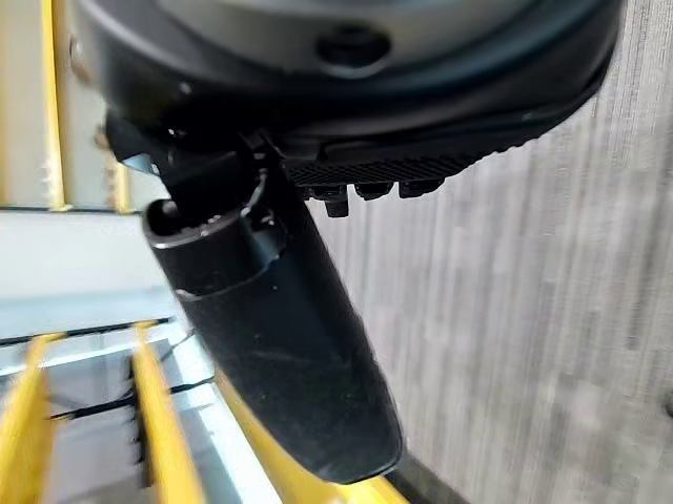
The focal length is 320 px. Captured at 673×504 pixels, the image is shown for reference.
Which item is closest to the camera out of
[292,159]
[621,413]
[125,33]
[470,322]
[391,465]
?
[125,33]

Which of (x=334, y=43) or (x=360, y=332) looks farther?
(x=360, y=332)

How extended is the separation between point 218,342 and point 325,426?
3.5 cm

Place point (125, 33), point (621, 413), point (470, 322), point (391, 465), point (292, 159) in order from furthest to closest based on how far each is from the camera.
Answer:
1. point (470, 322)
2. point (621, 413)
3. point (391, 465)
4. point (292, 159)
5. point (125, 33)

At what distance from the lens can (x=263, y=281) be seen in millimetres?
60

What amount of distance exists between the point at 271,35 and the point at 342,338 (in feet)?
0.184

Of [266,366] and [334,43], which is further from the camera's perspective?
[266,366]

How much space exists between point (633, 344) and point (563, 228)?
218 mm

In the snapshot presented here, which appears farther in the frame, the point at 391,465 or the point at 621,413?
the point at 621,413

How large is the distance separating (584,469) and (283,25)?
80.8 centimetres

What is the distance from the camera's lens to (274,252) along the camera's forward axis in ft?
0.194

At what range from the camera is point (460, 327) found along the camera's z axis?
2.569 feet

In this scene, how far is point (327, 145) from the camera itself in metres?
0.060

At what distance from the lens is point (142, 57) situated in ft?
0.141

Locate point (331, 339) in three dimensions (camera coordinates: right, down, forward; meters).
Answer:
(-0.001, 0.017, 0.069)

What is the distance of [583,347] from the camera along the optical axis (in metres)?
0.564

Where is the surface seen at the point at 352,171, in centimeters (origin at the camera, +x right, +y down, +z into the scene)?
(0.4, -2.1, 7.4)

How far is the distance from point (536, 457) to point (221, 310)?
81.9 centimetres

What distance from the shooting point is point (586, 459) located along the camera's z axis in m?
0.566

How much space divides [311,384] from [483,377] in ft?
2.590

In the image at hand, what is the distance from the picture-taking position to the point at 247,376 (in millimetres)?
70

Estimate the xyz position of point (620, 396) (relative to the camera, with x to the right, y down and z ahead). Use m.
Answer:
(0.474, 0.223, 0.521)

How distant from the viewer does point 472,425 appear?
30.15 inches
